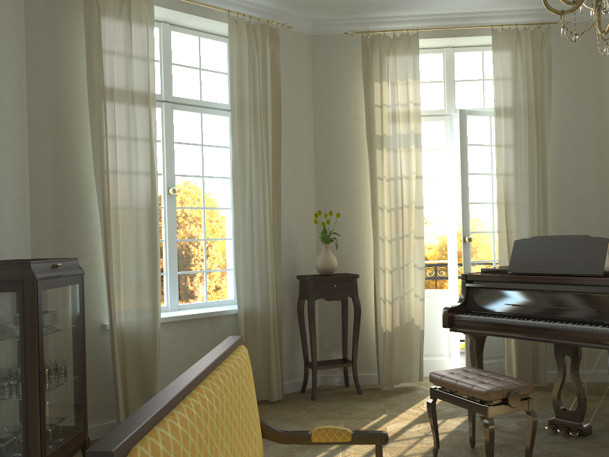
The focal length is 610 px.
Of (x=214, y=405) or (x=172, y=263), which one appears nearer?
(x=214, y=405)

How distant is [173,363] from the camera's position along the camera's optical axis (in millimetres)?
5081

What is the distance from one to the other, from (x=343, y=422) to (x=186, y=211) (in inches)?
90.3

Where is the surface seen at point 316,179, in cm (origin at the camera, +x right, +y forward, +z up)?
(13, 614, 49)

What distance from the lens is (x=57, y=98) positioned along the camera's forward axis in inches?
179

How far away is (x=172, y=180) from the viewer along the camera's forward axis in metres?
5.45

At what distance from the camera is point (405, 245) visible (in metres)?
5.91

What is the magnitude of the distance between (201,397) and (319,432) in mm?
881

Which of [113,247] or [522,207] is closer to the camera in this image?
[113,247]

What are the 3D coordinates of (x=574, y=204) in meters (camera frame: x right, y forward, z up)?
(2.63, 5.92, 0.23)

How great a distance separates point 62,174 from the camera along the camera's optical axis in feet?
14.9

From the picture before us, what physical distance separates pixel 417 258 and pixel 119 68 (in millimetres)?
3126

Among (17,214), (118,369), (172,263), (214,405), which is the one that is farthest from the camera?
(172,263)

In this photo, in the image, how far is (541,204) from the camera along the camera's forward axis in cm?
574

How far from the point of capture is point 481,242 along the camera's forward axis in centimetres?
609

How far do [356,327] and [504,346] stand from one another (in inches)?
57.1

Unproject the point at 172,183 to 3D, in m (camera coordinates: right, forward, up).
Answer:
(-1.16, 5.45, 0.40)

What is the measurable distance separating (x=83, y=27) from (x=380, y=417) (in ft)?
12.5

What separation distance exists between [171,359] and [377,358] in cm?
200

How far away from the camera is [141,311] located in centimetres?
466

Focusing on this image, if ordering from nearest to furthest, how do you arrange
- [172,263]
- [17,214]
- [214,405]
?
[214,405] < [17,214] < [172,263]

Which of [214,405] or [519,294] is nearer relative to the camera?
[214,405]

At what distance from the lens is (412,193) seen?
5957 millimetres
